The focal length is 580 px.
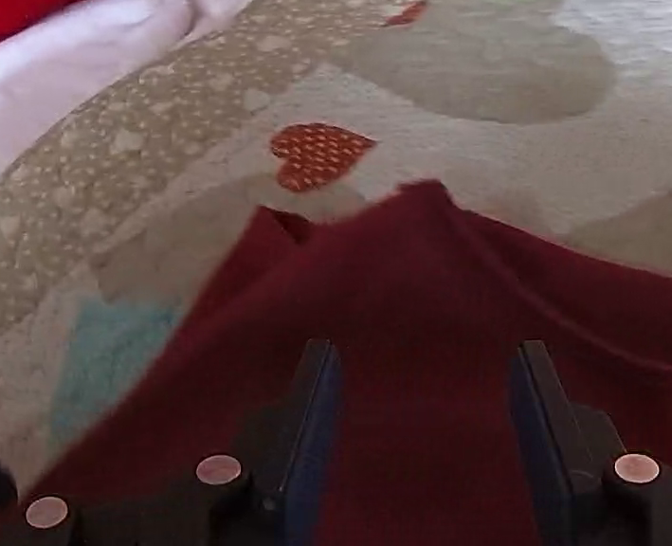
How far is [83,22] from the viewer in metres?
0.364

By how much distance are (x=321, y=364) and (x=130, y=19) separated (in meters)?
0.333

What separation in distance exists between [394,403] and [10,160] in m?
0.264

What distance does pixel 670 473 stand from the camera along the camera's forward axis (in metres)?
0.071

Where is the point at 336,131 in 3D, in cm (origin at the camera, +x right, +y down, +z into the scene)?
(-0.1, -6.1, 24.7)

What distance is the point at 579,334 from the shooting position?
0.154m

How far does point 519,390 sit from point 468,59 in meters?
0.201

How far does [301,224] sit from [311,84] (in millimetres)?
97

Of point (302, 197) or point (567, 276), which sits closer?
point (567, 276)

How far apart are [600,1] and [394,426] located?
9.70 inches

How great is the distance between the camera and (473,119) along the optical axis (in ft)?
0.771

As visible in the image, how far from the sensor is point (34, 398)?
7.71 inches

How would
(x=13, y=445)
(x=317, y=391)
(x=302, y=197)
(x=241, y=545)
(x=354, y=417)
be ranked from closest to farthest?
(x=241, y=545)
(x=317, y=391)
(x=354, y=417)
(x=13, y=445)
(x=302, y=197)

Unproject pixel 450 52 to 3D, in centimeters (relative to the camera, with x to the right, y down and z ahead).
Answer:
(5.4, -10.6, 26.4)

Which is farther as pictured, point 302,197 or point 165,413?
point 302,197

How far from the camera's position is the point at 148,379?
16.8 centimetres

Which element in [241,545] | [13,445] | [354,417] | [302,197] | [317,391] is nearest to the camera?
[241,545]

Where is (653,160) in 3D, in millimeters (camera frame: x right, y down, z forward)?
(124, -42, 202)

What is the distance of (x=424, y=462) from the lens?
0.475ft

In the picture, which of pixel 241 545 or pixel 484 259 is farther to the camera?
pixel 484 259

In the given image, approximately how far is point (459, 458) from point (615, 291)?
0.068 m

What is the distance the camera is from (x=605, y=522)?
0.070m

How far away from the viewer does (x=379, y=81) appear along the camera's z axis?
0.260 meters
